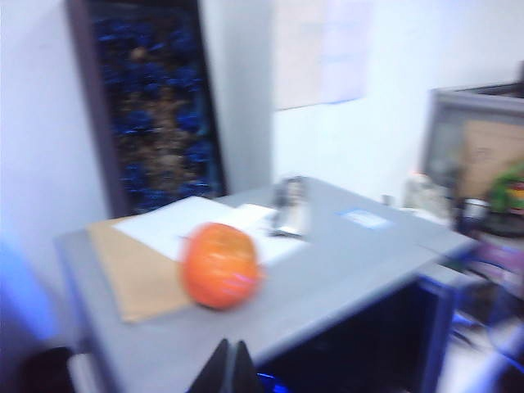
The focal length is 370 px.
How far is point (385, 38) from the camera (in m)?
0.909
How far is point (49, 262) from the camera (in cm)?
75.4
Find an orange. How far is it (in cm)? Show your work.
Location: (219, 265)
Edge pixels: (181, 253), (260, 280)
Apparent size = sqrt((260 - 181)^2 + (280 - 253)^2) = 83 px
Actual size ≈ 7.6 cm
Distance = focal length * actual size / apparent size = 370 * 7.6 / 83 = 33.9 cm
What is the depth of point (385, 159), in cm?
107.0
